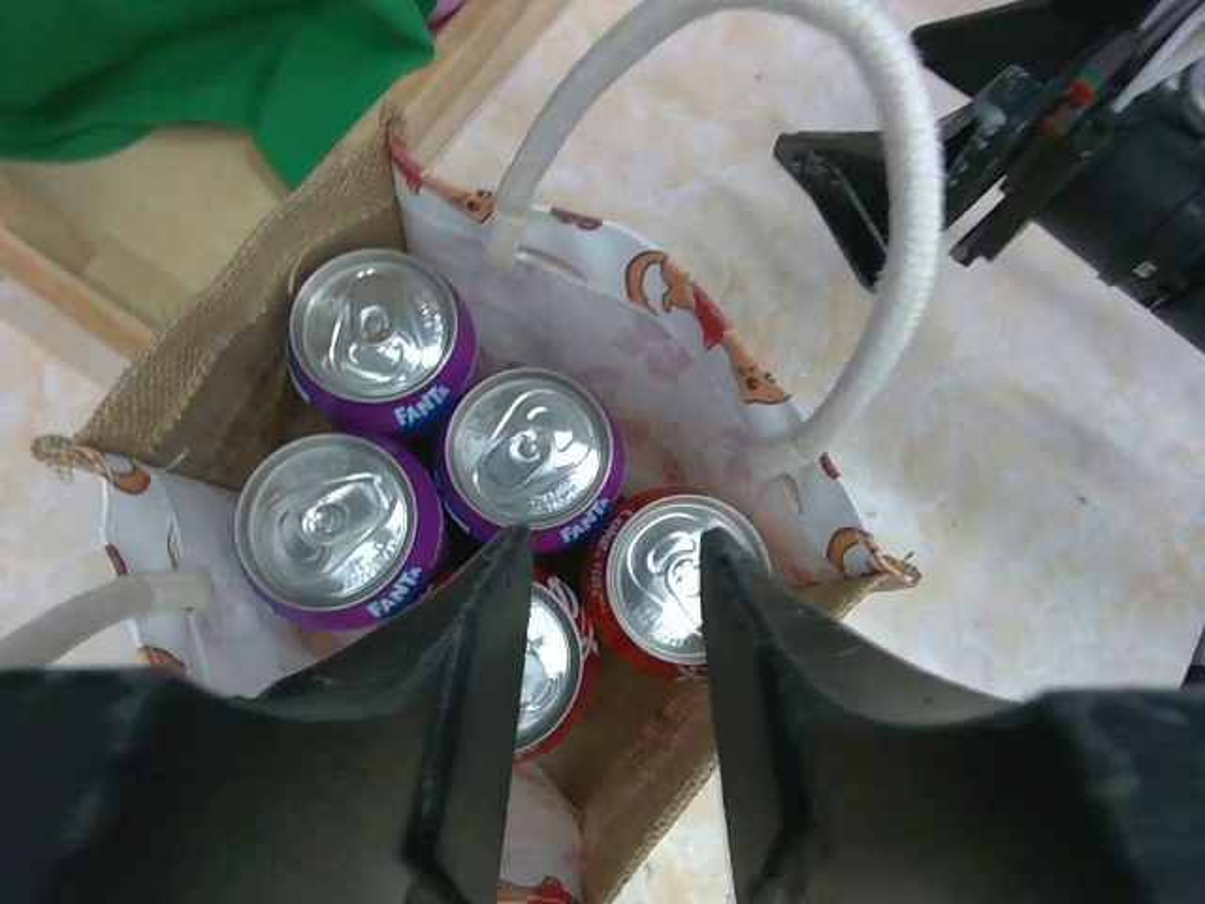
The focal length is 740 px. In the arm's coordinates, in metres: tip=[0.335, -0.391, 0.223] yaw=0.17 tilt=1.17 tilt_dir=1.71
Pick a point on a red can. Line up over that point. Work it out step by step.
Red can: pixel (642, 564)
Where the gripper would land: (598, 594)
Gap right in the picture: about 0.014 m
Gap up in the picture: about 0.010 m
Picture right, in the arm's axes = (cos(yaw), sin(yaw)) = (cos(0.17), sin(0.17)) = (0.986, 0.169)
Picture up, in the arm's axes = (-sin(yaw), cos(yaw)) = (-0.169, 0.986)
Move = gap right * picture right + gap up * picture up = 0.014 * (0.986, 0.169) + 0.010 * (-0.169, 0.986) = (0.012, 0.012) m
New position = tip + move = (0.335, -0.391) + (0.012, 0.012) = (0.347, -0.379) m
Length of the move = sqrt(0.012^2 + 0.012^2) = 0.017 m
Already lined up (within 0.02 m)? 0.017 < 0.02, so yes
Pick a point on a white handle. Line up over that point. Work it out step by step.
White handle: pixel (868, 32)
Where the gripper would land: (598, 594)
Gap right in the picture: about 0.041 m
Gap up in the picture: about 0.083 m
Picture right, in the arm's axes = (cos(yaw), sin(yaw)) = (cos(0.17), sin(0.17)) = (0.986, 0.169)
Picture up, in the arm's axes = (-sin(yaw), cos(yaw)) = (-0.169, 0.986)
Move = gap right * picture right + gap up * picture up = 0.041 * (0.986, 0.169) + 0.083 * (-0.169, 0.986) = (0.026, 0.089) m
New position = tip + move = (0.335, -0.391) + (0.026, 0.089) = (0.361, -0.302) m
Length of the move = sqrt(0.026^2 + 0.089^2) = 0.093 m
Already lined up (within 0.02 m)? 0.093 >= 0.02, so no
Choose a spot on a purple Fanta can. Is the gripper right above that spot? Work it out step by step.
Purple Fanta can: pixel (383, 338)
Where the gripper would land: (598, 594)
Gap right in the picture: about -0.071 m
Gap up in the picture: about 0.080 m
Picture right, in the arm's axes = (cos(yaw), sin(yaw)) = (cos(0.17), sin(0.17)) = (0.986, 0.169)
Picture up, in the arm's axes = (-sin(yaw), cos(yaw)) = (-0.169, 0.986)
Move = gap right * picture right + gap up * picture up = -0.071 * (0.986, 0.169) + 0.080 * (-0.169, 0.986) = (-0.084, 0.067) m
New position = tip + move = (0.335, -0.391) + (-0.084, 0.067) = (0.251, -0.324) m
Length of the move = sqrt((-0.084)^2 + 0.067^2) = 0.107 m
Lined up (within 0.02 m)? 0.107 >= 0.02, so no
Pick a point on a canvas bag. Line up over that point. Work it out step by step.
Canvas bag: pixel (208, 403)
Where the gripper would land: (598, 594)
Gap right in the picture: about -0.122 m
Gap up in the picture: about 0.054 m
Picture right, in the arm's axes = (cos(yaw), sin(yaw)) = (cos(0.17), sin(0.17)) = (0.986, 0.169)
Picture up, in the arm's axes = (-sin(yaw), cos(yaw)) = (-0.169, 0.986)
Move = gap right * picture right + gap up * picture up = -0.122 * (0.986, 0.169) + 0.054 * (-0.169, 0.986) = (-0.129, 0.033) m
New position = tip + move = (0.335, -0.391) + (-0.129, 0.033) = (0.206, -0.358) m
Length of the move = sqrt((-0.129)^2 + 0.033^2) = 0.133 m
Already lined up (within 0.02 m)? 0.133 >= 0.02, so no
